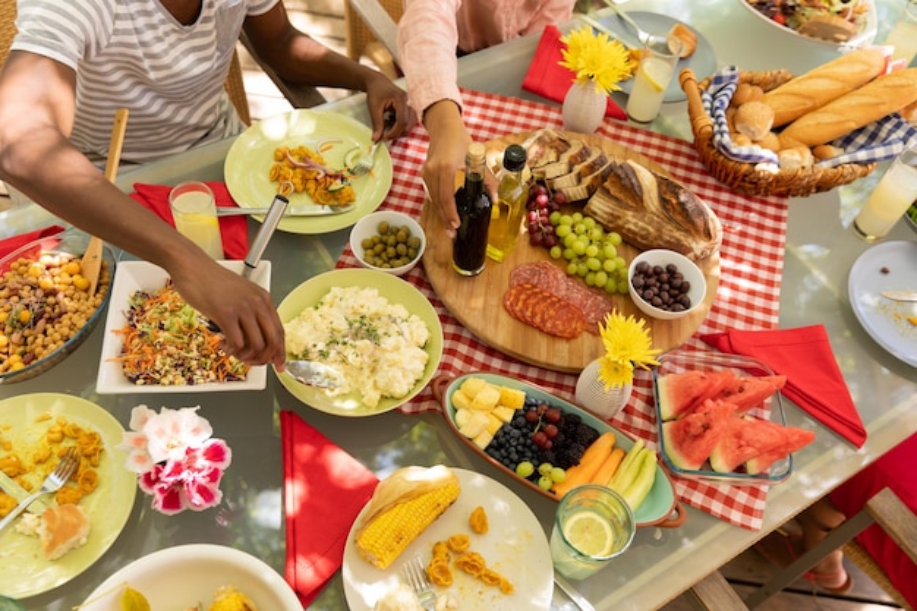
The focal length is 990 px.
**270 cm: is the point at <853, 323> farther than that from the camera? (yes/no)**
no

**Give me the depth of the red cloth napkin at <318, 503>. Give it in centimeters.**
129 cm

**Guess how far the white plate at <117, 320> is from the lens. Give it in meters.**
1.35 m

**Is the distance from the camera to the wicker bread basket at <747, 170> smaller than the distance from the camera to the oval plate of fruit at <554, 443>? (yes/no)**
no

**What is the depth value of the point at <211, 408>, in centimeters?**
137 cm

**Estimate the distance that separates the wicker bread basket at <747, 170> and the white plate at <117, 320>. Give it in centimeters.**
102 cm

